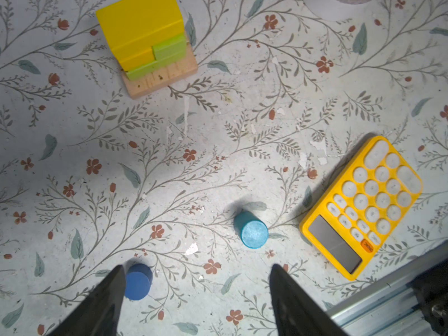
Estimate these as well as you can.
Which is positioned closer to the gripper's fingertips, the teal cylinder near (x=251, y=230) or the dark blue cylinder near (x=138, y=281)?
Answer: the teal cylinder
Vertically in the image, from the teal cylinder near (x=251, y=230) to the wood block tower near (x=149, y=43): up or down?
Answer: up
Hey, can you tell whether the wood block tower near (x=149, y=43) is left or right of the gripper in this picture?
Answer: left
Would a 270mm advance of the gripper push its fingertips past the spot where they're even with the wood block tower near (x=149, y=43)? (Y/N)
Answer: Y
